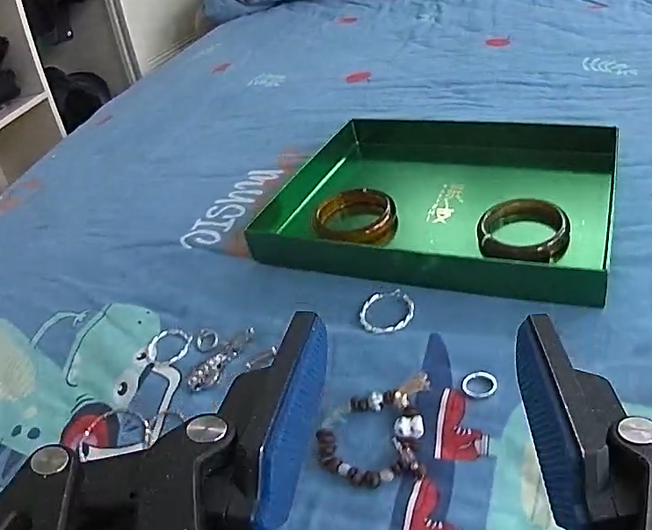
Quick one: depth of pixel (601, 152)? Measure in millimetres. 479 millimeters
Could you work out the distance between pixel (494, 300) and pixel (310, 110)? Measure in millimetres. 462 millimeters
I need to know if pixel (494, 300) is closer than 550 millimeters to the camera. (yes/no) yes
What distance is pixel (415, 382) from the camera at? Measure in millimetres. 337 millimeters
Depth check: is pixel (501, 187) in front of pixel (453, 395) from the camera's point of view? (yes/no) no
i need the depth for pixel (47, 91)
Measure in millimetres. 1391 millimeters
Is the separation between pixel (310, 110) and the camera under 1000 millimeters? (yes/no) yes
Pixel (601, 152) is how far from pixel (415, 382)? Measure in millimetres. 318 millimeters
